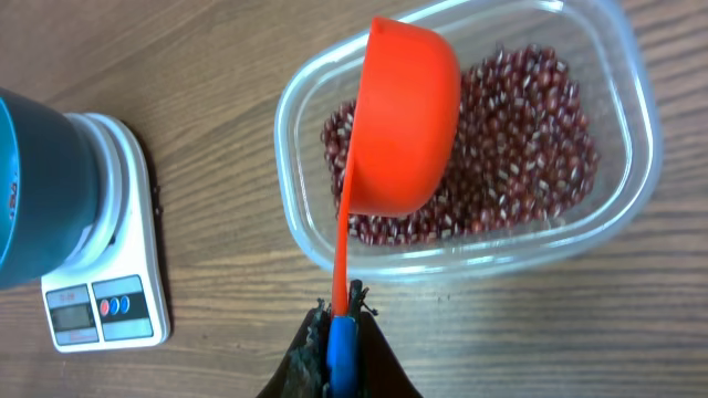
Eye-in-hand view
deeper of pixel column 160, row 305 and pixel column 24, row 270 ... pixel column 160, row 305
pixel column 321, row 344 observed depth ... 72 mm
closer to viewer pixel column 669, row 71 vs pixel column 54, row 313 ... pixel column 669, row 71
camera-to-pixel column 408, row 194 distance ... 115 mm
depth at pixel column 212, row 334 ... 296 mm
3D distance between pixel column 321, row 344 and pixel column 54, row 313 ... 412 mm
